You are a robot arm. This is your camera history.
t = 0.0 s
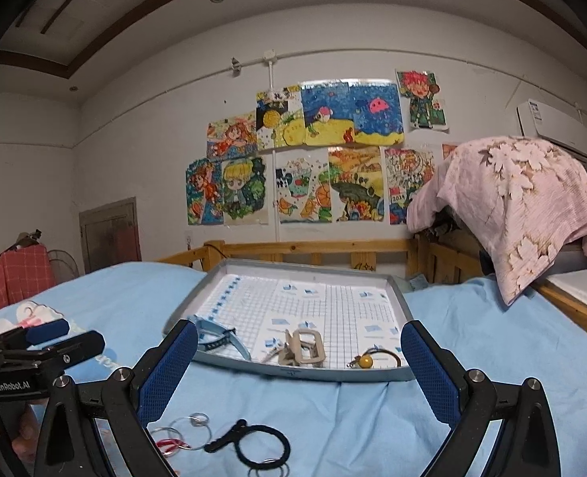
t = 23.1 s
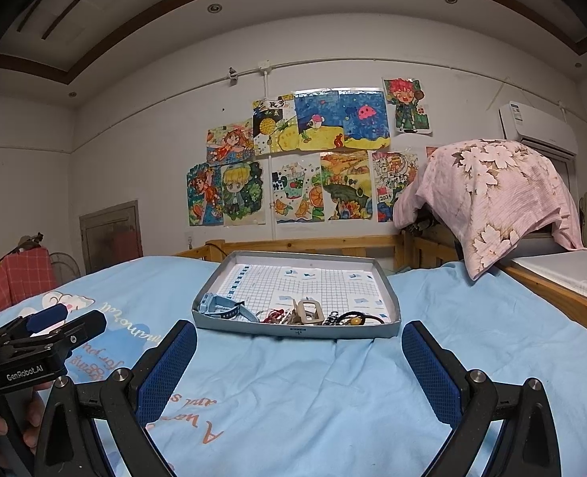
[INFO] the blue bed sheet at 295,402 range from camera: 224 mm
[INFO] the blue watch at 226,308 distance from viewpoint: 419 mm
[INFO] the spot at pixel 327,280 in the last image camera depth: 529 mm
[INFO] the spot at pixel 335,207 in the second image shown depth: 1272 mm
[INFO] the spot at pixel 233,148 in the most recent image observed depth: 1336 mm
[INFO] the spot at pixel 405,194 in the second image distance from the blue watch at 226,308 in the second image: 951 mm
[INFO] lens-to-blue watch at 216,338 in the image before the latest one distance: 315 mm
